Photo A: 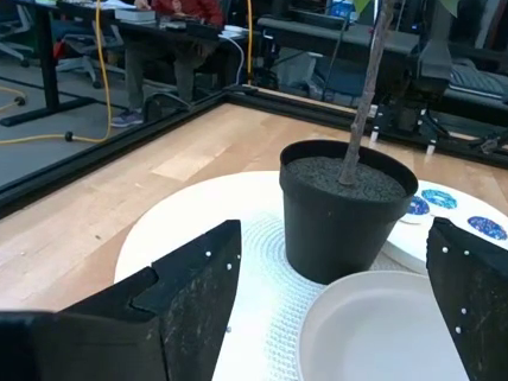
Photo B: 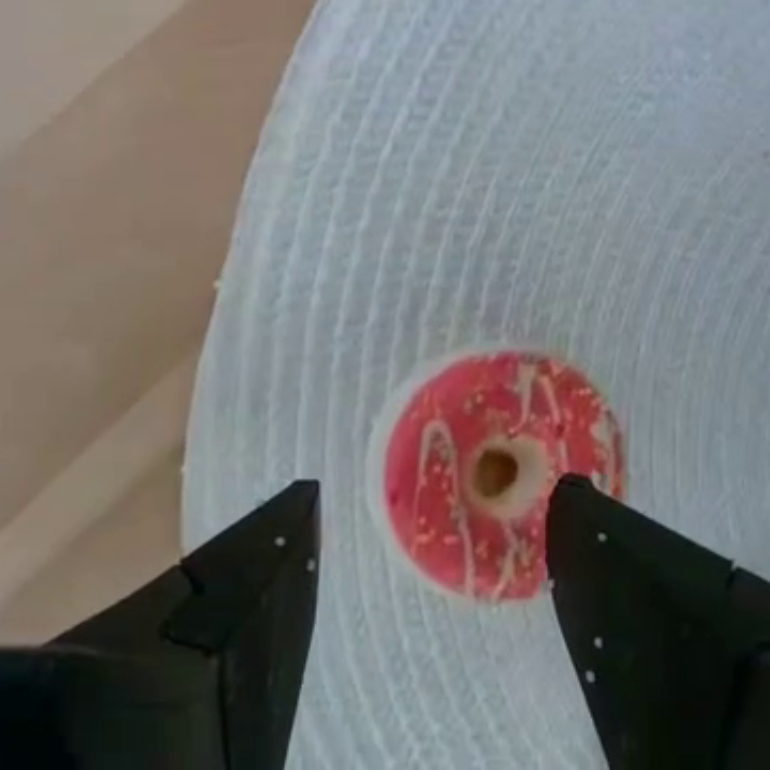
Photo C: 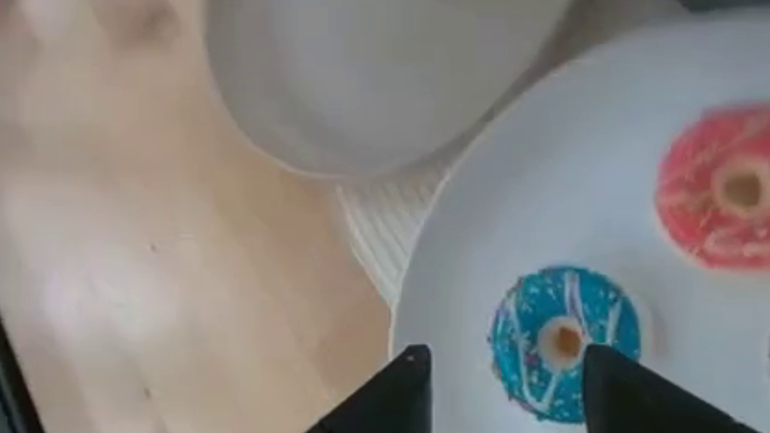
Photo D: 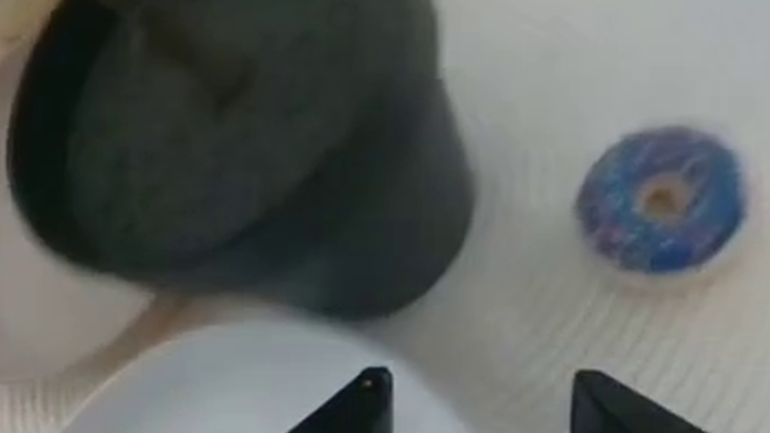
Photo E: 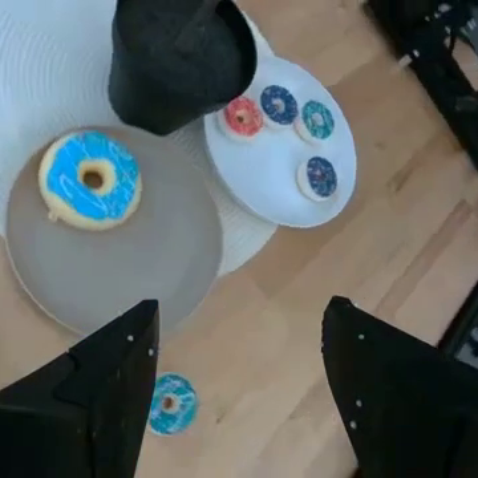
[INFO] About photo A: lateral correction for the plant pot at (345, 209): Right
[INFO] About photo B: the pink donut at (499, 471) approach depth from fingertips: 1.5 centimetres
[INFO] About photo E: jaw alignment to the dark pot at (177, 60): Left: 1.9 centimetres / up: 7.6 centimetres
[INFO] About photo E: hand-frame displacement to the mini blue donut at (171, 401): Left: 2.3 centimetres / down: 18.5 centimetres / forward: 18.8 centimetres
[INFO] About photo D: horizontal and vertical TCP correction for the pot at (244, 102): Left: 5.5 centimetres / up: 3.9 centimetres
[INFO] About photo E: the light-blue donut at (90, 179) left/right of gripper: Left
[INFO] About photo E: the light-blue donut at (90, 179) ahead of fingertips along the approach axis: 25.8 centimetres
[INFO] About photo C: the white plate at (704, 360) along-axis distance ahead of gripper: 5.6 centimetres
